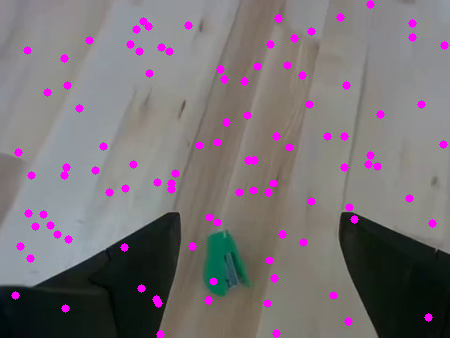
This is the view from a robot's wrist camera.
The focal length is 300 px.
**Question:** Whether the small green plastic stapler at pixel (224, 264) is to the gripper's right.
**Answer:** No.

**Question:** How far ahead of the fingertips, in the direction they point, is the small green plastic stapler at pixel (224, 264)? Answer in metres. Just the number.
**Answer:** 0.063

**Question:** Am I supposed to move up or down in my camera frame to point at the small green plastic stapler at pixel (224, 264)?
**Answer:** down

